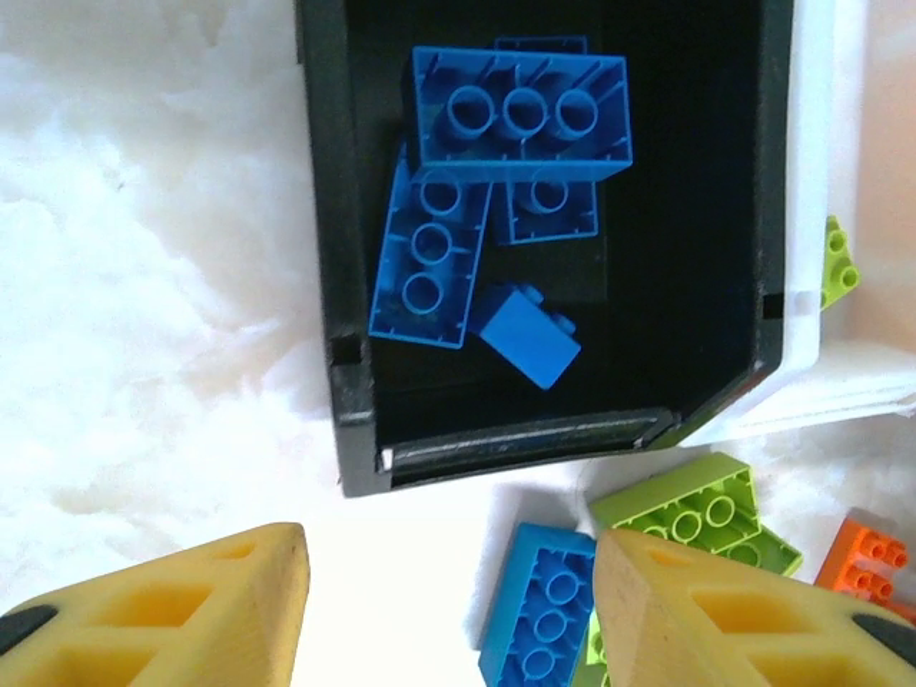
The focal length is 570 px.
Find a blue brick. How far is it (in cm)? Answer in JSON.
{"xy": [543, 608], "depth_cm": 21.3}
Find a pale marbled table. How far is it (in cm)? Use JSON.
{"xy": [145, 286], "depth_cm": 18.5}
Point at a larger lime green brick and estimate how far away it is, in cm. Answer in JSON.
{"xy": [694, 507], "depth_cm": 22.8}
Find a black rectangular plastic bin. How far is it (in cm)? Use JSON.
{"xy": [322, 215], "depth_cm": 12.0}
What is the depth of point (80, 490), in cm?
19.0
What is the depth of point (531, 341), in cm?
18.2
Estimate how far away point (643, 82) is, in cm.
18.4
